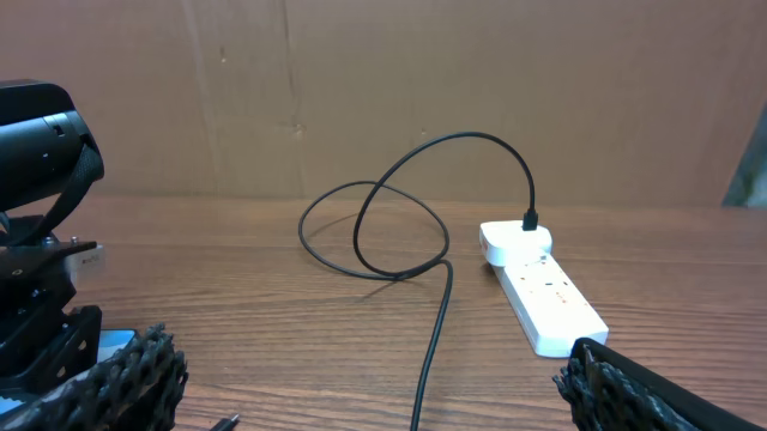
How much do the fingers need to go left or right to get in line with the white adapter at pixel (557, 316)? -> 15.4 cm right, approximately.
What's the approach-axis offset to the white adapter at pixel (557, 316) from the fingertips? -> 20.0 cm in the pointing direction.
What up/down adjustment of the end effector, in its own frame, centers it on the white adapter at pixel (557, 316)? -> You'd move 15.1 cm down.
